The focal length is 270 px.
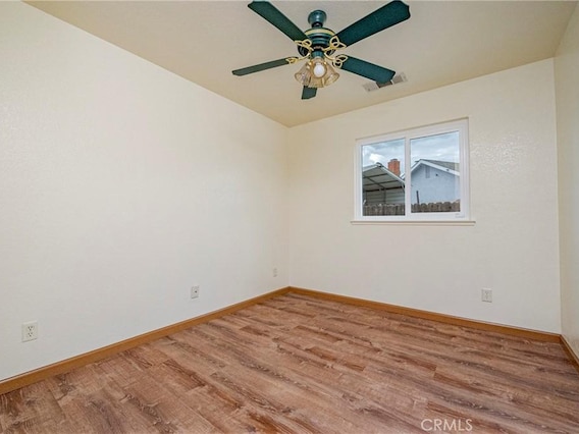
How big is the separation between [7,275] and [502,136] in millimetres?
3934

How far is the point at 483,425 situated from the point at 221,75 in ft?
10.3

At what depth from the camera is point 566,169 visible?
6.84ft

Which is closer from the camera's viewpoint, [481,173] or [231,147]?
[481,173]

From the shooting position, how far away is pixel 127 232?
225 cm

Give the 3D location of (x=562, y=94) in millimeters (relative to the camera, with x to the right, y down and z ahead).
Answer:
(2126, -957, 2133)

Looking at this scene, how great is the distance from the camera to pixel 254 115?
3.49m

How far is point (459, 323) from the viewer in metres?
2.68

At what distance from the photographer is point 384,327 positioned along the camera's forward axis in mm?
2646

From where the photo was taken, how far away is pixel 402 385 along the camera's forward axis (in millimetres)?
1704

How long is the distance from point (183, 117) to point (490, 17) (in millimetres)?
2564

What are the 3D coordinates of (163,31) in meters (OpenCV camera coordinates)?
(-0.92, -1.36, 2.01)

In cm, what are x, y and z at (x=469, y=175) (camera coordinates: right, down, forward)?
(176, -40, 268)

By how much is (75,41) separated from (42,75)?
1.21ft

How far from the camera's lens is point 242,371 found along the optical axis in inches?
74.3

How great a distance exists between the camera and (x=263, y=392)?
1.65 metres

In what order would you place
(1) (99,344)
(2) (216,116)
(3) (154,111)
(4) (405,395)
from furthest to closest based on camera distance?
(2) (216,116) → (3) (154,111) → (1) (99,344) → (4) (405,395)

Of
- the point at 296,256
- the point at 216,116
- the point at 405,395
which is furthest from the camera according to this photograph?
the point at 296,256

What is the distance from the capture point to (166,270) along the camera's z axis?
2516 millimetres

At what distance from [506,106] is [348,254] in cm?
216

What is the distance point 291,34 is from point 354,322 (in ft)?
8.32

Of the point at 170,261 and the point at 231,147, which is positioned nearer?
the point at 170,261

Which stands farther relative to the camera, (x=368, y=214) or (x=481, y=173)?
(x=368, y=214)
